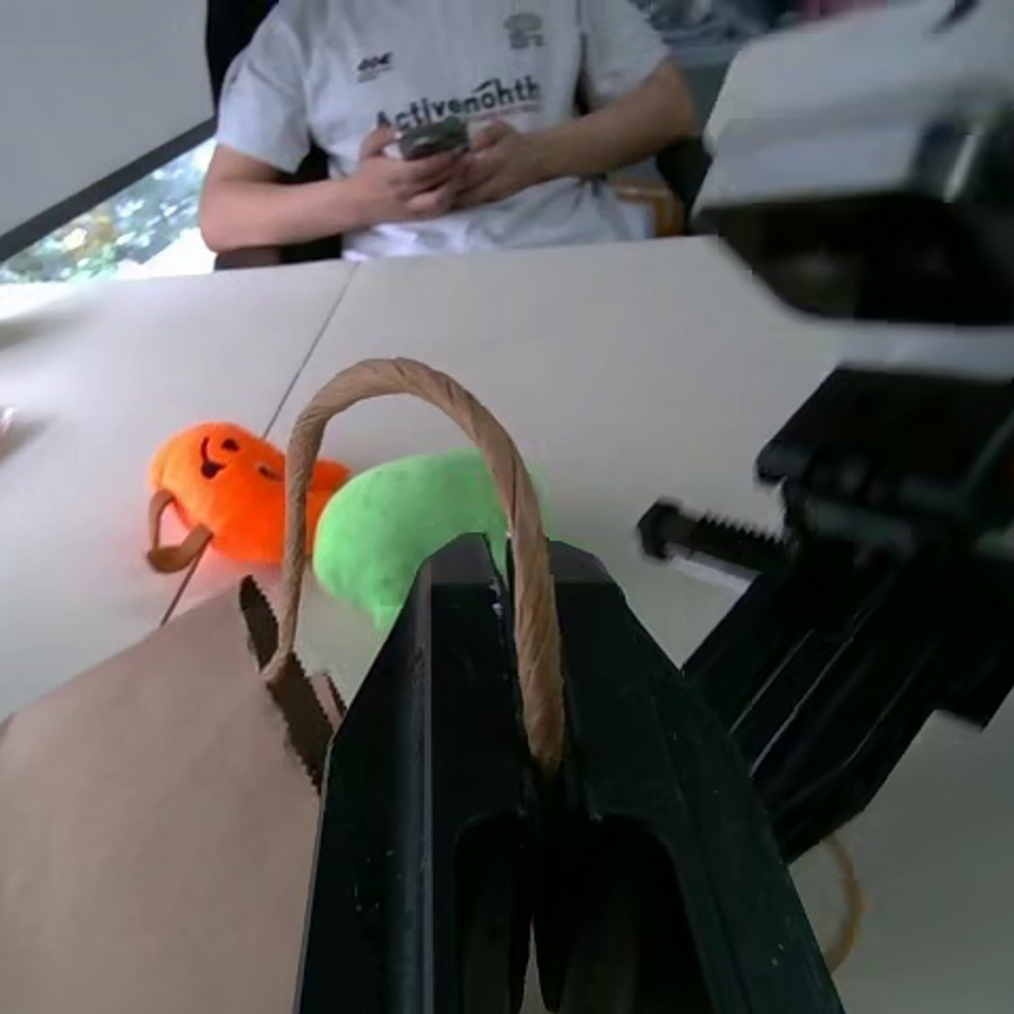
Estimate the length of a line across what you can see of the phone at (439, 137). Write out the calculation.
Real size ≈ 7.5 cm
Opposite edges: (398, 145), (468, 132)
Apparent size = √((468 - 398)² + (145 - 132)²) = 71 px
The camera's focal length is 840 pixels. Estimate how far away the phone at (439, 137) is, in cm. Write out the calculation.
Depth = focal length · real size / apparent size = 840 · 7.5 / 71 = 88.7 cm
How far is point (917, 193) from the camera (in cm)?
10.2
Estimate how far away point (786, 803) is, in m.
0.13
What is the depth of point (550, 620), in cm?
6.7
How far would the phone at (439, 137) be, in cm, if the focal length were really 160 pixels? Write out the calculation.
Depth = focal length · real size / apparent size = 160 · 7.5 / 71 = 16.9 cm
